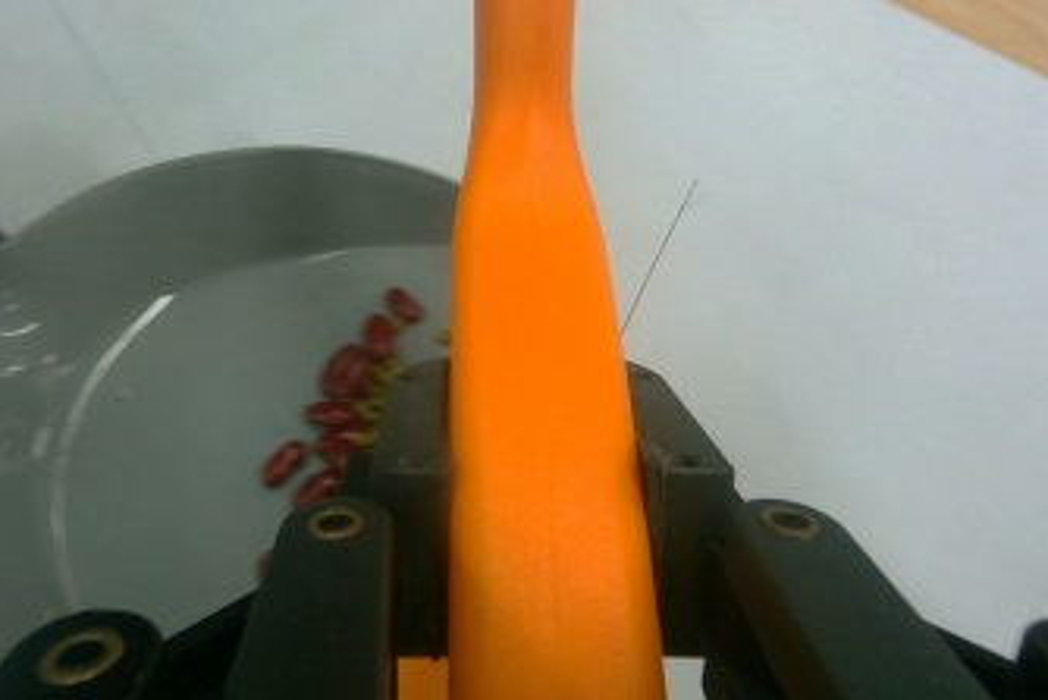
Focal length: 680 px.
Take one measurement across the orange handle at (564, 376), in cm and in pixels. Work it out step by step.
Physical size ≈ 2.2 cm
Edges: (453, 376), (625, 376)
Apparent size = 625 − 453 = 172 px
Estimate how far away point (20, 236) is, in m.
0.19
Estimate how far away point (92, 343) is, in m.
0.22
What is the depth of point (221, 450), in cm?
19.5
